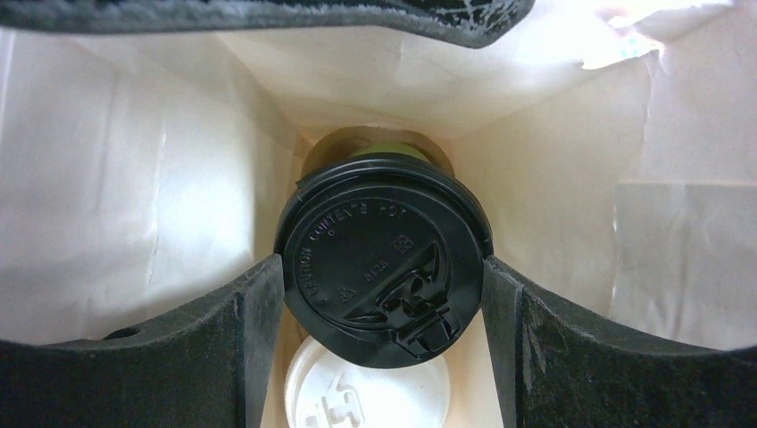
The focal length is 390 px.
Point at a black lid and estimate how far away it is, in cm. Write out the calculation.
Location: (385, 236)
Opposite edges: (355, 363), (406, 155)
Span in the image = √((406 - 355)² + (363 - 155)²) = 214 px
Actual span ≈ 8.5 cm
Depth = focal length · actual span / span in the image = 390 · 8.5 / 214 = 15.5 cm
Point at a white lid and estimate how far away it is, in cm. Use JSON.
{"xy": [340, 394], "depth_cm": 17.3}
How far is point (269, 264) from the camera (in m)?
0.127
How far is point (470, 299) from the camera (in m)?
0.147
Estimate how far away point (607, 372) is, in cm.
6.1
